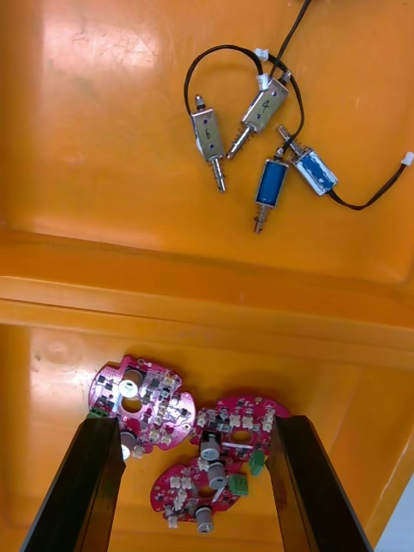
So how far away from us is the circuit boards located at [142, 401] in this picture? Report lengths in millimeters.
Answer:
From the lens, the circuit boards located at [142, 401] is about 282 millimeters away.
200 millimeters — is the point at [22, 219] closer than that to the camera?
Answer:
no
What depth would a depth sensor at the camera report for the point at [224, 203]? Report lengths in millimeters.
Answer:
In this image, the depth of the point at [224, 203] is roughly 238 millimeters.
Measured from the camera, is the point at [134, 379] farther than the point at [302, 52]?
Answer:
yes
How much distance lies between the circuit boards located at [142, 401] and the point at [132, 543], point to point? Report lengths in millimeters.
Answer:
distance from the circuit boards located at [142, 401] to the point at [132, 543] is roughly 185 millimeters
